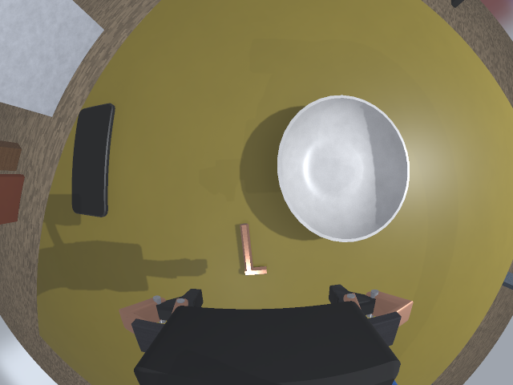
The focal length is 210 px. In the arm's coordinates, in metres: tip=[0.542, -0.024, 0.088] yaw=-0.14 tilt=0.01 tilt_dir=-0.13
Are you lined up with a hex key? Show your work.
Hex key: at (248, 253)
Spot straight below the gripper: (263, 247)
Error right in the picture ≈ -0.017 m
Error up in the picture ≈ -0.003 m
Picture right, in the arm's axes = (cos(yaw), sin(yaw)) = (cos(-0.14), sin(-0.14)) = (0.990, -0.140)
Picture up, in the arm's axes = (-sin(yaw), cos(yaw)) = (0.140, 0.990)
Move = error right × picture right + error up × picture up = -0.017 × (0.990, -0.140) + (-0.003) × (0.140, 0.990) = (-0.017, -0.001) m
Target = tip + move = (0.542, -0.024) + (-0.017, -0.001) = (0.525, -0.025) m
Distance to move = √((-0.017)² + (-0.001)²) = 0.017 m
Lined up (within 0.02 m)? 0.017 < 0.02, so yes
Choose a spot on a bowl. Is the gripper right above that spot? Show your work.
Bowl: at (343, 168)
Spot straight below the gripper: (263, 247)
Error right in the picture ≈ 0.090 m
Error up in the picture ≈ 0.081 m
Picture right, in the arm's axes = (cos(yaw), sin(yaw)) = (cos(-0.14), sin(-0.14)) = (0.990, -0.140)
Picture up, in the arm's axes = (-sin(yaw), cos(yaw)) = (0.140, 0.990)
Move = error right × picture right + error up × picture up = 0.090 × (0.990, -0.140) + 0.081 × (0.140, 0.990) = (0.100, 0.068) m
Target = tip + move = (0.542, -0.024) + (0.100, 0.068) = (0.642, 0.044) m
Distance to move = √(0.100² + 0.068²) = 0.121 m
Lined up (within 0.02 m)? 0.121 ≥ 0.02, so no
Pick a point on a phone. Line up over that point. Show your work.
Phone: at (92, 160)
Spot straight below the gripper: (263, 247)
Error right in the picture ≈ -0.216 m
Error up in the picture ≈ 0.110 m
Picture right, in the arm's axes = (cos(yaw), sin(yaw)) = (cos(-0.14), sin(-0.14)) = (0.990, -0.140)
Picture up, in the arm's axes = (-sin(yaw), cos(yaw)) = (0.140, 0.990)
Move = error right × picture right + error up × picture up = -0.216 × (0.990, -0.140) + 0.110 × (0.140, 0.990) = (-0.198, 0.139) m
Target = tip + move = (0.542, -0.024) + (-0.198, 0.139) = (0.344, 0.115) m
Distance to move = √((-0.198)² + 0.139²) = 0.242 m
Already lined up (within 0.02 m)? 0.242 ≥ 0.02, so no
